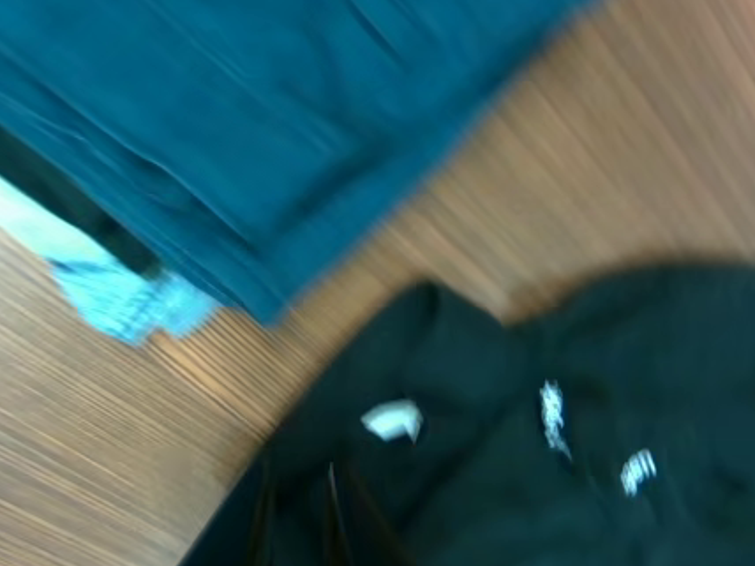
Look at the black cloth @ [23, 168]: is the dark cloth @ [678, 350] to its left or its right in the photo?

right

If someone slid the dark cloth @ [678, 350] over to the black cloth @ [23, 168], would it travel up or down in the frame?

up

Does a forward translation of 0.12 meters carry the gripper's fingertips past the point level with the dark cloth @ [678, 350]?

No

